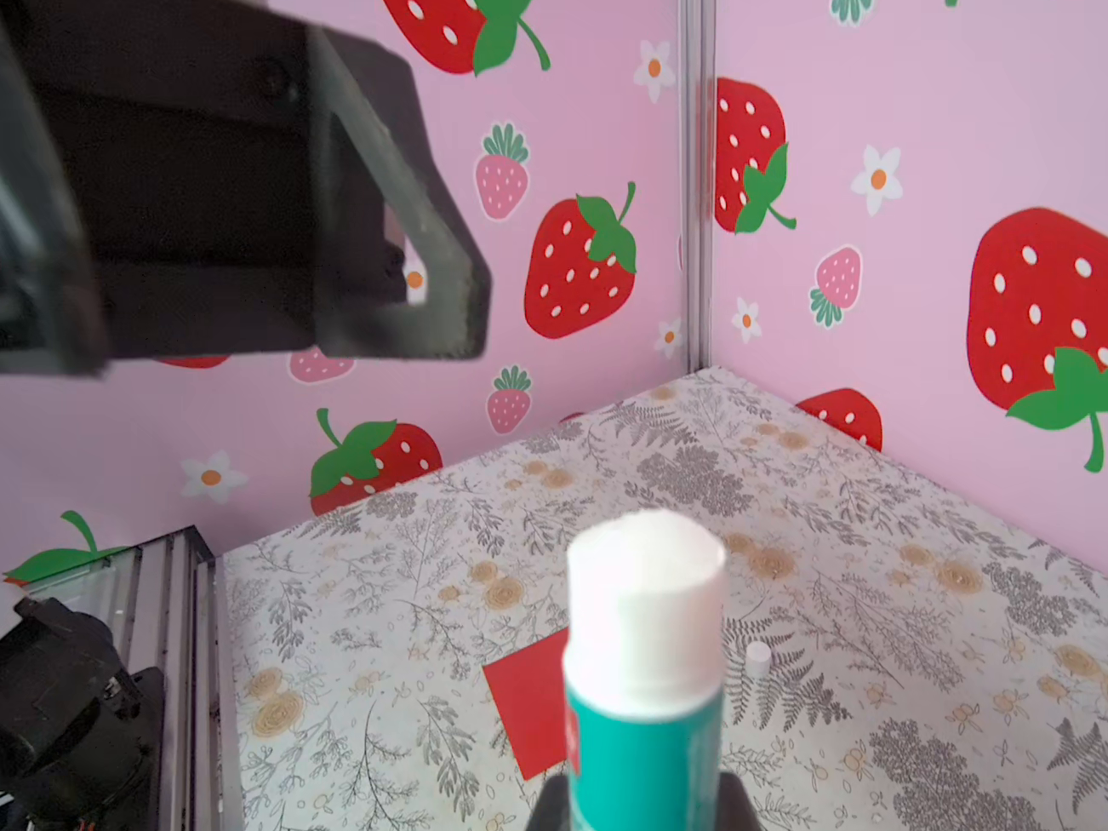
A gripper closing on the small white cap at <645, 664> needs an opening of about 1.7 centimeters.
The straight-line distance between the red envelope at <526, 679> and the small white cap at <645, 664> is 45.7 centimeters.
